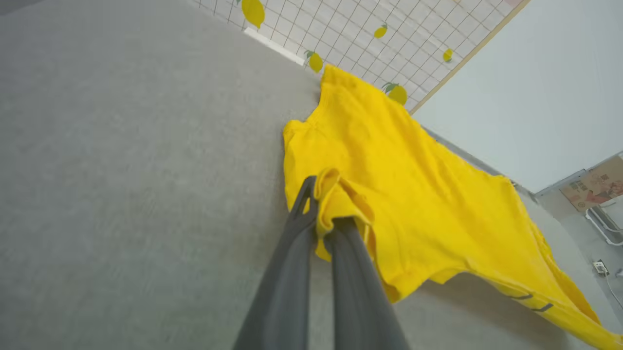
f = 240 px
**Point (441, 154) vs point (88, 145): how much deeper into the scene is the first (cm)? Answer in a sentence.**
The gap is 17.6 cm.

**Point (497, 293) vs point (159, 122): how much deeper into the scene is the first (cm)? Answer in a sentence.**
The gap is 6.8 cm.

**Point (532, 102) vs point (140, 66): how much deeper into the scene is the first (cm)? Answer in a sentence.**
The gap is 73.2 cm.

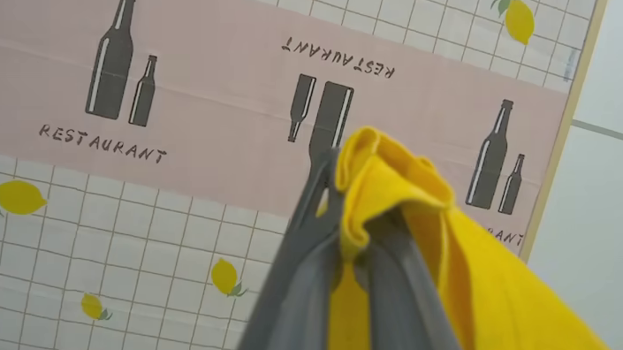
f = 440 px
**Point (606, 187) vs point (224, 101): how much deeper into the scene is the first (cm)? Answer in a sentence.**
The gap is 15.7 cm.

